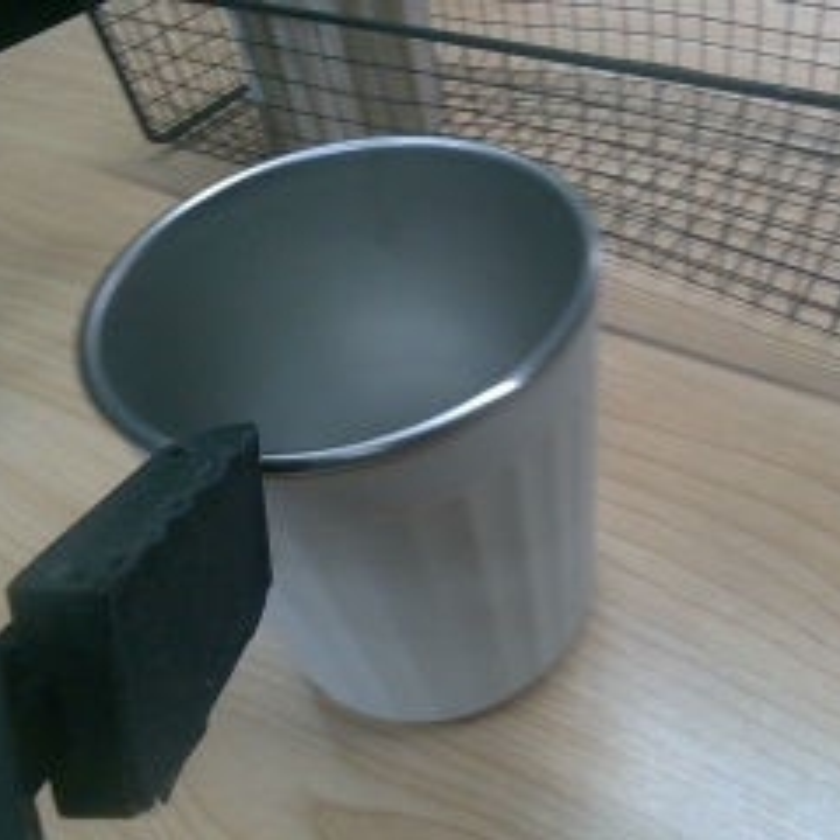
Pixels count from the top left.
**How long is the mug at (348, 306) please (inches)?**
Judging from the image, the mug at (348, 306) is about 4.7 in long.

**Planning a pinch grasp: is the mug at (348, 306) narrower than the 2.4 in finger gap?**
Nope.

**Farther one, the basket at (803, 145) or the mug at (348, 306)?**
Comparing how far the basket at (803, 145) and the mug at (348, 306) are from the camera, the farther is the basket.

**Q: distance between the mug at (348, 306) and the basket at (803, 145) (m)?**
In the real scene, the mug at (348, 306) and the basket at (803, 145) are separated by 0.240 m, point to point.

